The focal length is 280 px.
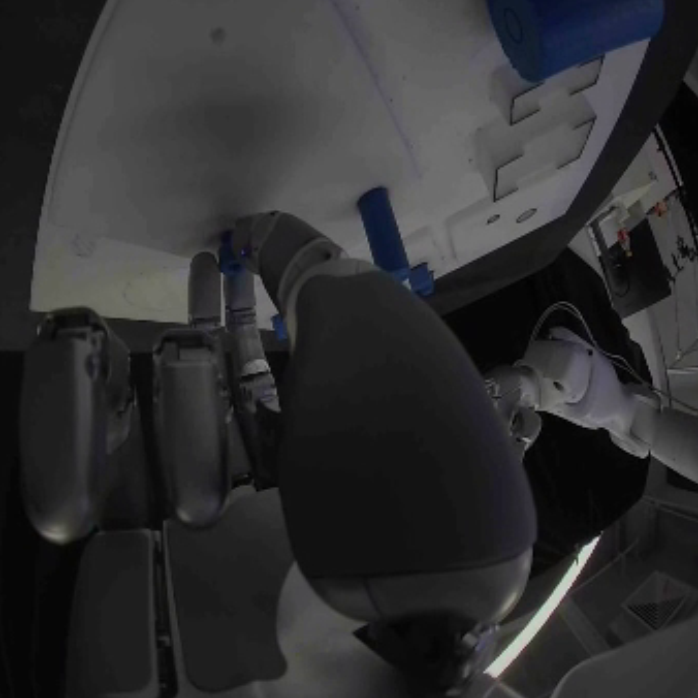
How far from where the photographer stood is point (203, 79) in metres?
0.051

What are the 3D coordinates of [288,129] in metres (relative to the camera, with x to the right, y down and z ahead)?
(-0.018, -0.057, 0.077)

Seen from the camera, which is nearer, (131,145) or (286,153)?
(131,145)

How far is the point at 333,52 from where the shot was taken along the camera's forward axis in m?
0.059

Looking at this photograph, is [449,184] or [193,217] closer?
[193,217]

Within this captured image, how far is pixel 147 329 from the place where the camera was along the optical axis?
0.214 metres

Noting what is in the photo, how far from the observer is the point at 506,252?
1.278ft

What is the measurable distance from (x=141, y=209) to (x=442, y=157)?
0.150 metres

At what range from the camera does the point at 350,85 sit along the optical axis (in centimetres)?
7.1

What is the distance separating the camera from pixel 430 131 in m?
0.116

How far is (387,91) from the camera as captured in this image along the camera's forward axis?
9.0 centimetres

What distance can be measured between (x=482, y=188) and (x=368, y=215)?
0.375ft

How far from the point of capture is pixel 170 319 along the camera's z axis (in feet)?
0.690

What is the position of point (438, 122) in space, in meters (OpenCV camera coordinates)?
(0.046, -0.084, 0.113)

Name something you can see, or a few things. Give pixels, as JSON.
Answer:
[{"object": "small blue peg", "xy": [234, 259]}]

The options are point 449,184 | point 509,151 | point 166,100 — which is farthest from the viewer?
point 449,184

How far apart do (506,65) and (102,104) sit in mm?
147

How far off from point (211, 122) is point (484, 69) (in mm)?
110
